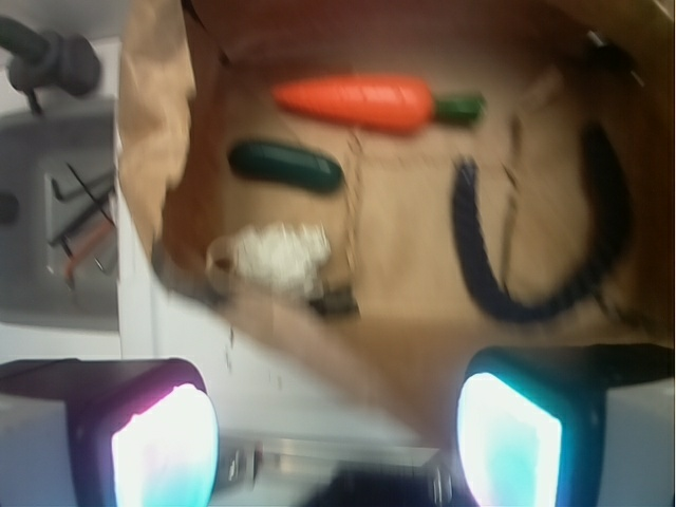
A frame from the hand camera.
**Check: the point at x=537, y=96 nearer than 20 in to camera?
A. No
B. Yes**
B

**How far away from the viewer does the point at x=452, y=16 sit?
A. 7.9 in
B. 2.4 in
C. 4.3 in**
A

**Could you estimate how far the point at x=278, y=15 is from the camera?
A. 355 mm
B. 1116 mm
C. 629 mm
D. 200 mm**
D

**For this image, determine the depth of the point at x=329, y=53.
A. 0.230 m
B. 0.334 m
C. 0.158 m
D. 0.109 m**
A

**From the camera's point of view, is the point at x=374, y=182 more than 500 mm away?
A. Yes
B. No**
B

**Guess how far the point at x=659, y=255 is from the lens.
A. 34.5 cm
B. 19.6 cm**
B

